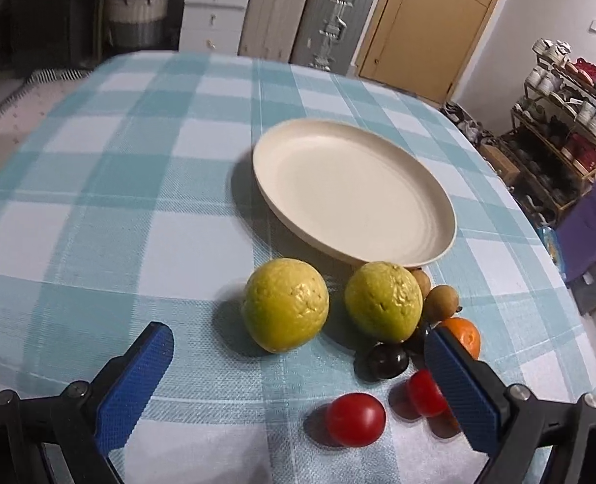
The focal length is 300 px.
Question: What's the camera's distance to the spot at pixel column 87, row 46?
Answer: About 1.232 m.

Question: Seen from the camera, which is farther off, the spot at pixel column 134, row 87 or the spot at pixel column 459, row 359?
Answer: The spot at pixel column 134, row 87.

Question: what's the real distance the spot at pixel column 134, row 87 to the spot at pixel column 87, row 46
Answer: About 1.715 m.

Question: The spot at pixel column 118, row 43 closer than the spot at pixel column 438, row 314? (Y/N)
Answer: N.

Question: The spot at pixel column 365, row 151 or the spot at pixel column 509, row 178: which one is nearer the camera?
Answer: The spot at pixel column 365, row 151.

Question: Estimate, in the real 3D scene, the distance from the spot at pixel column 438, row 314 to the spot at pixel column 459, row 359.
Answer: About 0.129 m.

Question: Length of the straight line joining the spot at pixel column 509, row 178 and the spot at pixel column 118, row 43?
Answer: About 2.292 m.

